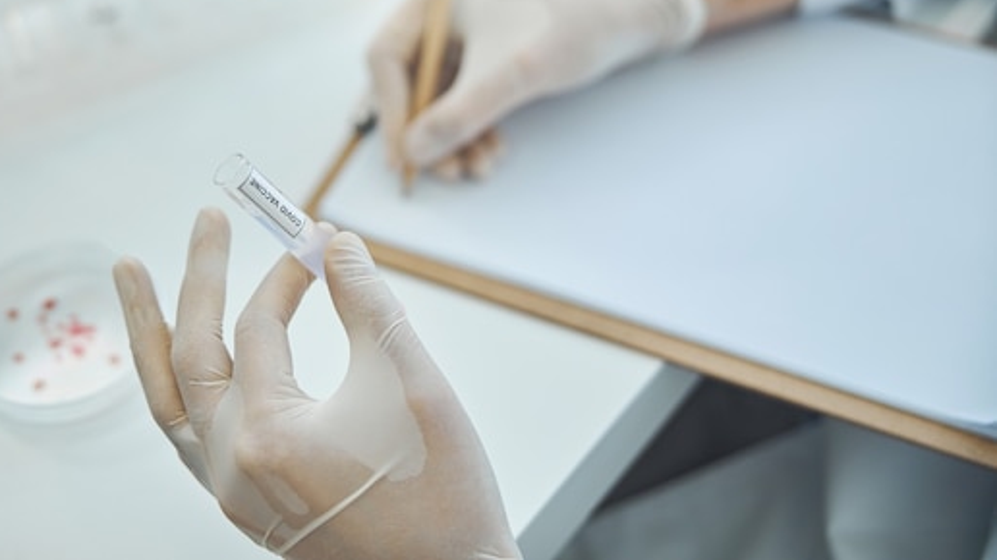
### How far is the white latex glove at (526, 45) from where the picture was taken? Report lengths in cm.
81.8 centimetres.

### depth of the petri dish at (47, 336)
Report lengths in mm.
775 millimetres.

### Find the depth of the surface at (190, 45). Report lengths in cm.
88.4 centimetres.

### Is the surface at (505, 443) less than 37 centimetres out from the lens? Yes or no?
No.

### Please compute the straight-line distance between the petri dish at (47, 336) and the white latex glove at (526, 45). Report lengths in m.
0.236 metres.

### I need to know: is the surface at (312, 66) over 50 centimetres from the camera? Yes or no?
Yes.

